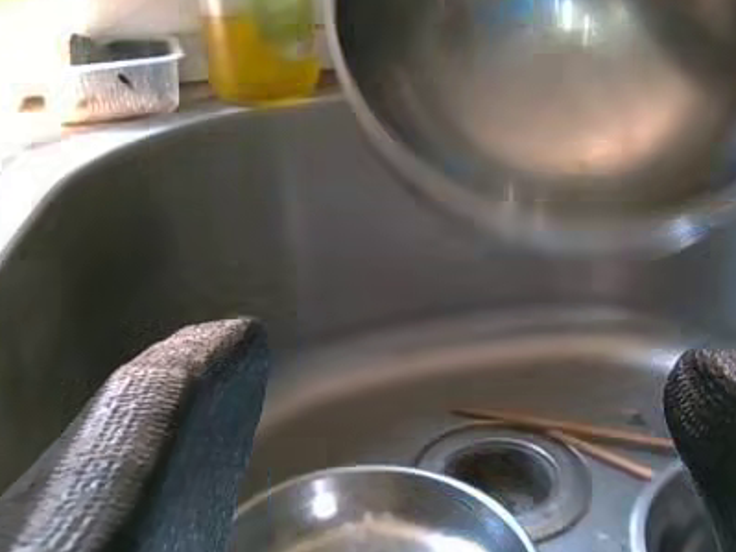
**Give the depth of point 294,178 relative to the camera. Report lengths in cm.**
Its depth is about 48.7 cm.

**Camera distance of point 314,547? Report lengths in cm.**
Maybe 39.5 cm.

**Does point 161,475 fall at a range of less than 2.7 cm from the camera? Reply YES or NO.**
NO

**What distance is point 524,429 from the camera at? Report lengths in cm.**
Somewhere near 49.2 cm.

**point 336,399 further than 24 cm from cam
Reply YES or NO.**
YES

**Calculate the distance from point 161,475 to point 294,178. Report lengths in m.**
Approximately 0.431 m.

